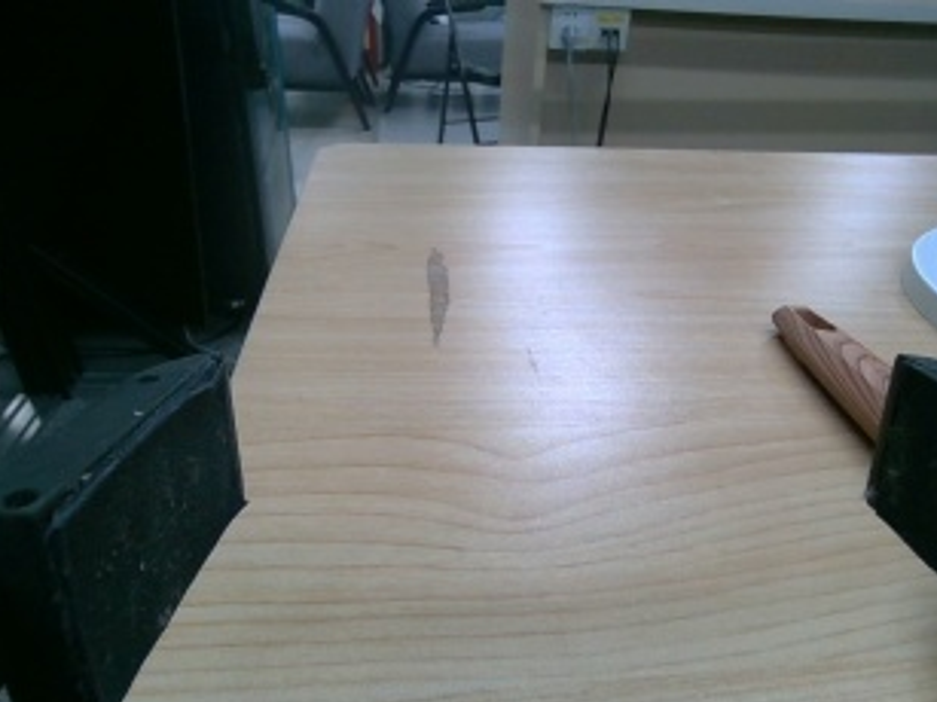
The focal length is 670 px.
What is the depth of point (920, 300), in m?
0.293
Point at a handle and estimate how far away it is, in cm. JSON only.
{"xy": [837, 358], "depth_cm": 22.8}
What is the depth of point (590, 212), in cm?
38.1
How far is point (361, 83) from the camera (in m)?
3.258
